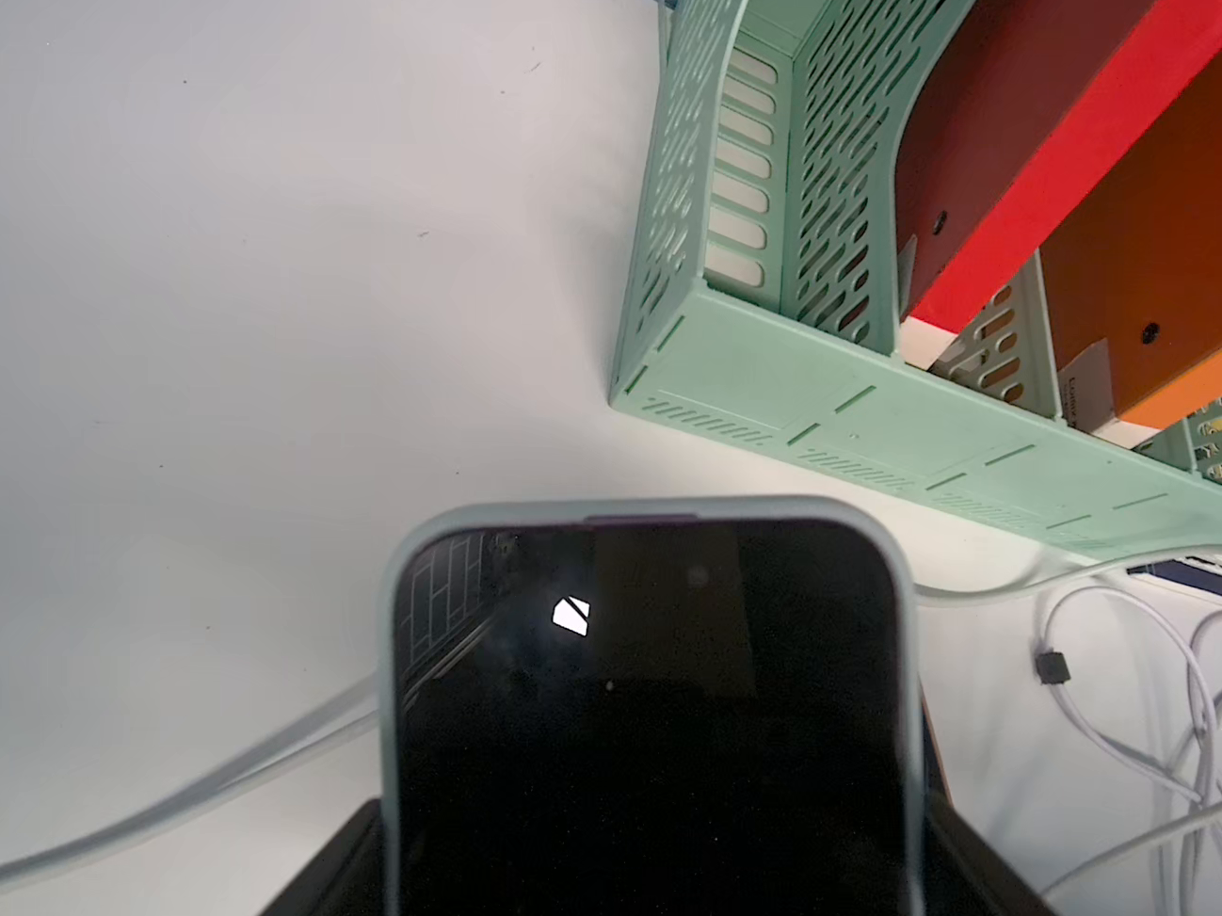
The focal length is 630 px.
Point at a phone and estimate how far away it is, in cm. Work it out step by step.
Location: (569, 645)
Edge pixels: (383, 736), (919, 733)
Size in the image = √((919 − 383)² + (736 − 733)²) = 536 px
Physical size ≈ 7.1 cm
Distance = focal length × physical size / size in the image = 630 × 7.1 / 536 = 8.3 cm
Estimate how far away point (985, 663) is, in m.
0.31
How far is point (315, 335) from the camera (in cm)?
24.1
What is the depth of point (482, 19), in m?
0.32
